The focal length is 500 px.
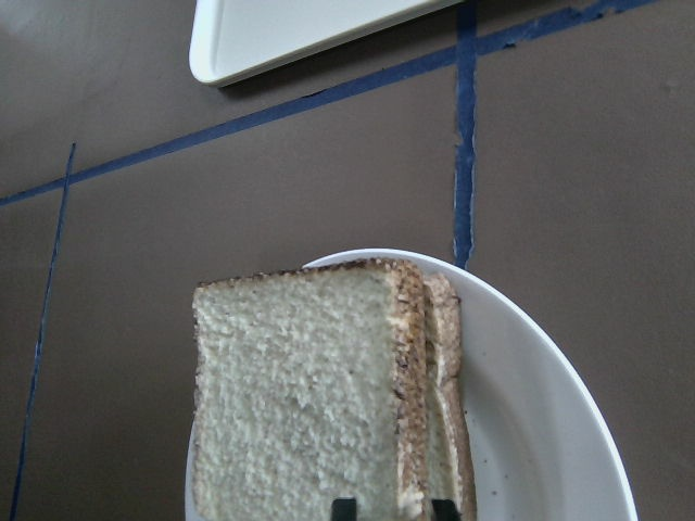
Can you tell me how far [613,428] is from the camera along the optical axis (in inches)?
6.85

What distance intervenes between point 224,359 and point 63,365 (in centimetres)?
28.2

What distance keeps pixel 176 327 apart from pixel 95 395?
10.1 centimetres

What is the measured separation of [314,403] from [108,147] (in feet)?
1.181

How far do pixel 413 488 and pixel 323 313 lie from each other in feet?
0.204

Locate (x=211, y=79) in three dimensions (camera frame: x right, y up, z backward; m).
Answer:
(-0.092, 0.119, -0.334)

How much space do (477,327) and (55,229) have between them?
1.400ft

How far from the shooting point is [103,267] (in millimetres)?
398

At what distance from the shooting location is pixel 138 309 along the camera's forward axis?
359mm

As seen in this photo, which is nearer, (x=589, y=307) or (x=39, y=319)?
(x=589, y=307)

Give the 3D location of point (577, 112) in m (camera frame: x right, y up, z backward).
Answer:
(0.093, 0.060, -0.204)

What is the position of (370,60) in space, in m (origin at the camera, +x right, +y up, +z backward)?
(0.012, 0.109, -0.275)

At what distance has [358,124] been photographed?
10.70 inches

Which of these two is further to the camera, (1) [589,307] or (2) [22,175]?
(2) [22,175]

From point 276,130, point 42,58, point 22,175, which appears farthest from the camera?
point 42,58

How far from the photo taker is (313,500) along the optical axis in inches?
6.43

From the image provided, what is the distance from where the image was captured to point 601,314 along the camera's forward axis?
184 mm

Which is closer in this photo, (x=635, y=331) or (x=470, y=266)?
(x=635, y=331)

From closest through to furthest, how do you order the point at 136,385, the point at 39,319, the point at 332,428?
1. the point at 332,428
2. the point at 136,385
3. the point at 39,319

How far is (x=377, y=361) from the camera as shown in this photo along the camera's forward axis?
6.34 inches

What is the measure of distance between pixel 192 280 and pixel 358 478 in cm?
21.0

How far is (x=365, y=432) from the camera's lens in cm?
15.9

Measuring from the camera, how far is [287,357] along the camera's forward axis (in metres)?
0.179
